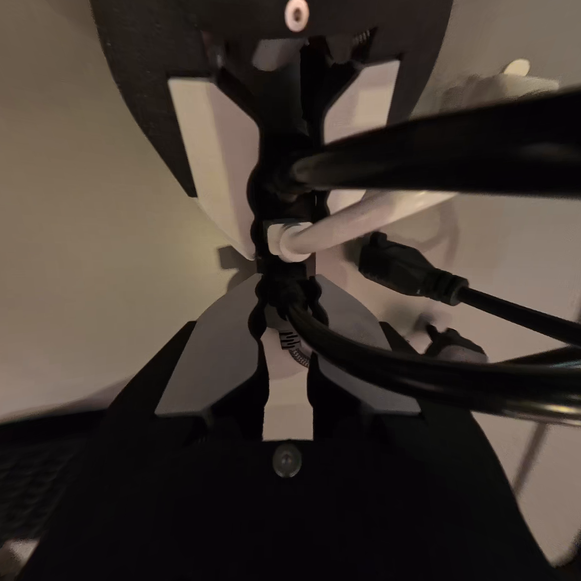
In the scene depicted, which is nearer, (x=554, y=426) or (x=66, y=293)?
(x=66, y=293)

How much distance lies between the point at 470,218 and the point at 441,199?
0.535 ft

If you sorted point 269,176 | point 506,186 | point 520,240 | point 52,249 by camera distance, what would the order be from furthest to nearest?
point 520,240
point 52,249
point 269,176
point 506,186

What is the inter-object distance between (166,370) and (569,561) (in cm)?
150.6

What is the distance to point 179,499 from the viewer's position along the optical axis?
45 millimetres

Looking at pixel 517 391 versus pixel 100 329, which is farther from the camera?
pixel 100 329

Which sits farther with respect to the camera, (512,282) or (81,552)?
(512,282)

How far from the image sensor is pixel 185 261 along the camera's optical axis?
170 mm

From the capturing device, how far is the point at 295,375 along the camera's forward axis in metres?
0.218

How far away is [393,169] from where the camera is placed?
43mm

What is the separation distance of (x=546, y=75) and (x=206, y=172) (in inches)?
9.19

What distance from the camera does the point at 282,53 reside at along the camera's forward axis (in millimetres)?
91

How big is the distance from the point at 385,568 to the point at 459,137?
0.214 feet

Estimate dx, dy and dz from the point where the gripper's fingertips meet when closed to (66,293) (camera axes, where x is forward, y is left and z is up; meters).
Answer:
(0.022, 0.153, -0.009)

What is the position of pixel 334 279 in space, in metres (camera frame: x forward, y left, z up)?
(0.192, -0.035, 0.009)

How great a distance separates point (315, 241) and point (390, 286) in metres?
0.100

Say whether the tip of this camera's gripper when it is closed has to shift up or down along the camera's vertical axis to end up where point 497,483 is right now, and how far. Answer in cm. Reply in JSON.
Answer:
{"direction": "down", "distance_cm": 4.6}

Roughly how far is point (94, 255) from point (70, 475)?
0.610 feet

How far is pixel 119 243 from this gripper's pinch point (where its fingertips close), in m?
0.115

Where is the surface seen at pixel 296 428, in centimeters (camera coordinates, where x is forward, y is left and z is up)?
(24.0, -0.6, -13.6)

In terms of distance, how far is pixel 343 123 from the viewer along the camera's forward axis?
91mm

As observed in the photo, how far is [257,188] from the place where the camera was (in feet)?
0.427

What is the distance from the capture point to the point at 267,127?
0.150 meters

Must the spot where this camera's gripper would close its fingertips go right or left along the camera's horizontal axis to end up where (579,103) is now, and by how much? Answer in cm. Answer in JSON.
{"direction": "right", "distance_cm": 3.3}

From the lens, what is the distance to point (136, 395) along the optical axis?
6.7cm

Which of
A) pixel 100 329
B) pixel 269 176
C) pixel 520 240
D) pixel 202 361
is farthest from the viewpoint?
pixel 520 240

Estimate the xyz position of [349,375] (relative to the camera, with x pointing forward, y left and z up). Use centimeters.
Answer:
(7.3, -1.8, -2.6)
